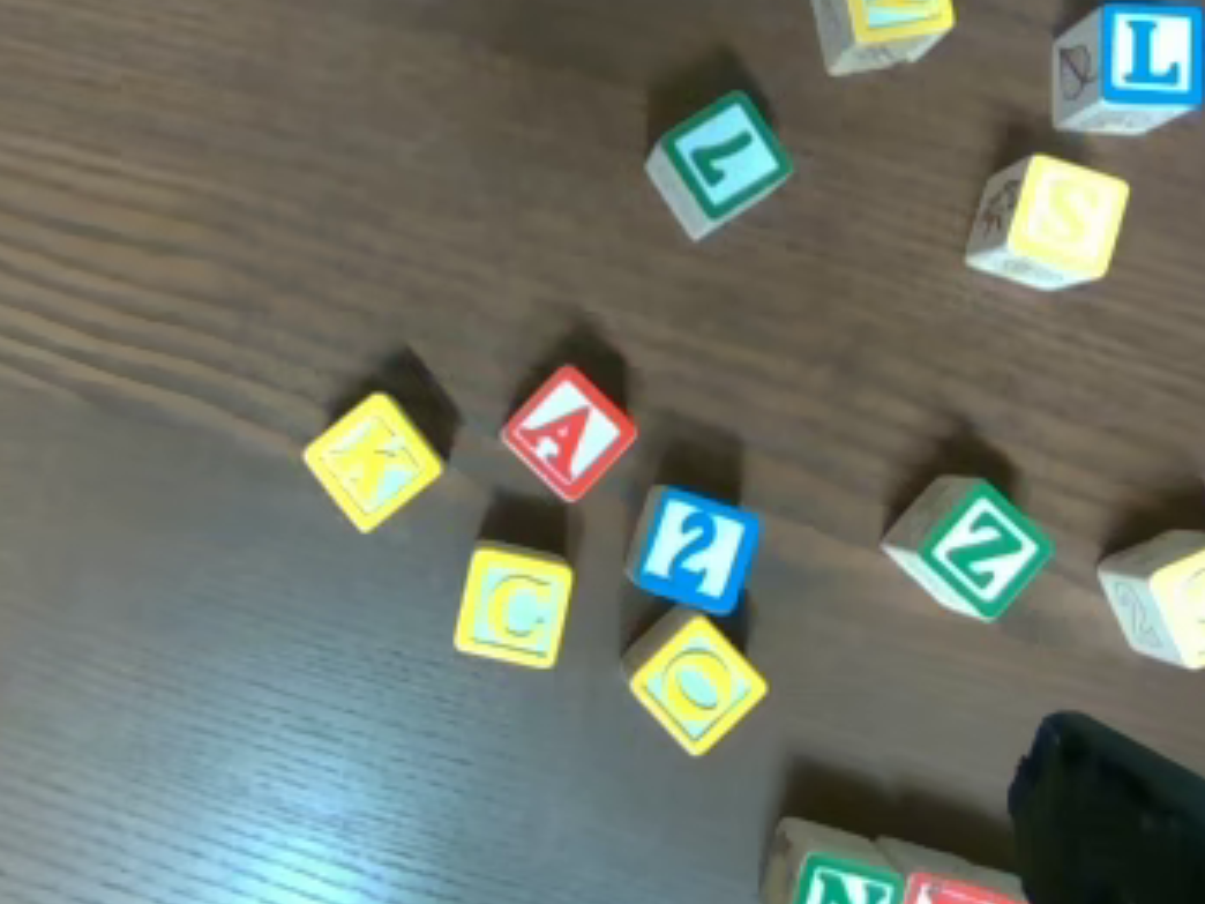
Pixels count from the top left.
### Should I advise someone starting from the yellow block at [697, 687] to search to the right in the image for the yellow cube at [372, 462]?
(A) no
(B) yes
A

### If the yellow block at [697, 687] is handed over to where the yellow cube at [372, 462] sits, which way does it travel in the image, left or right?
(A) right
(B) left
B

